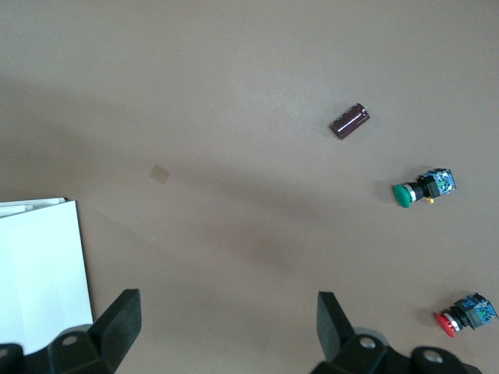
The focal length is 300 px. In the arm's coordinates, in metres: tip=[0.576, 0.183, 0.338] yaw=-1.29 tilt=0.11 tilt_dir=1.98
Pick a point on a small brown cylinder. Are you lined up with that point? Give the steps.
Small brown cylinder: at (350, 120)
Spot straight below the gripper: (265, 197)
Error right in the image ≈ 0.128 m
Error up in the image ≈ 0.120 m
Image right, in the arm's axes = (cos(yaw), sin(yaw)) = (cos(-1.29), sin(-1.29)) = (0.277, -0.961)
Image up, in the arm's axes = (-sin(yaw), cos(yaw)) = (0.961, 0.277)
Move = error right · image right + error up · image up = 0.128 · (0.277, -0.961) + 0.120 · (0.961, 0.277) = (0.151, -0.090) m
New position = tip + move = (0.576, 0.183) + (0.151, -0.090) = (0.727, 0.093) m
Distance to move = √(0.151² + (-0.090)²) = 0.176 m
Lined up (within 0.02 m)? 0.176 ≥ 0.02, so no
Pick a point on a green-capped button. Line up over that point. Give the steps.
Green-capped button: at (421, 189)
Spot straight below the gripper: (265, 197)
Error right in the image ≈ 0.235 m
Error up in the image ≈ 0.017 m
Image right, in the arm's axes = (cos(yaw), sin(yaw)) = (cos(-1.29), sin(-1.29)) = (0.277, -0.961)
Image up, in the arm's axes = (-sin(yaw), cos(yaw)) = (0.961, 0.277)
Move = error right · image right + error up · image up = 0.235 · (0.277, -0.961) + 0.017 · (0.961, 0.277) = (0.081, -0.221) m
New position = tip + move = (0.576, 0.183) + (0.081, -0.221) = (0.657, -0.038) m
Distance to move = √(0.081² + (-0.221)²) = 0.235 m
Lined up before moving (within 0.02 m)? 0.235 ≥ 0.02, so no
